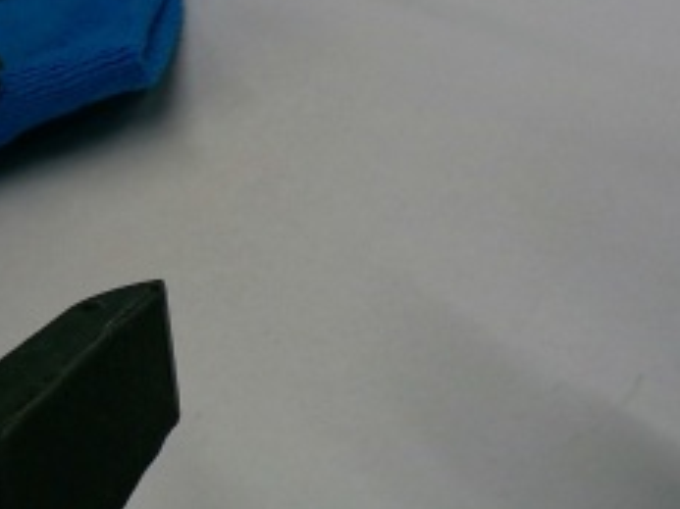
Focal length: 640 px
Q: please estimate depth for the cloth at pixel column 72, row 25
Roughly is fine.
A: 0.29 meters
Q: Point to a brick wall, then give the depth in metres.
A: This photo doesn't show any brick wall.
Q: Kindly provide the distance between the point at column 551, row 92 and the point at column 522, row 219. Roughly is fine.
A: 0.05 meters
